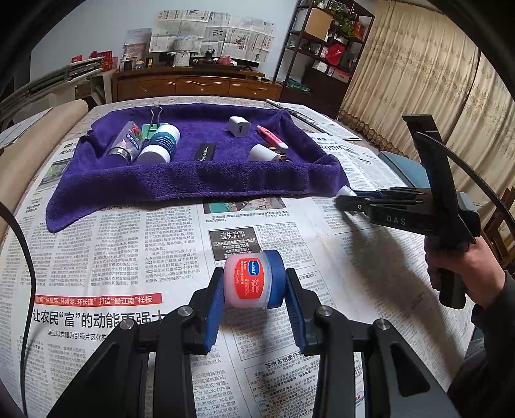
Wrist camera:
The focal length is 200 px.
If the purple towel @ (x=88, y=187) must end up exactly halfway across the photo, which way does it travel, left or right? Answer: right
If an object sitting exactly at the photo's centre swapped places with the purple towel @ (x=88, y=187), which way would the purple towel @ (x=88, y=187) move, left or right? Answer: right
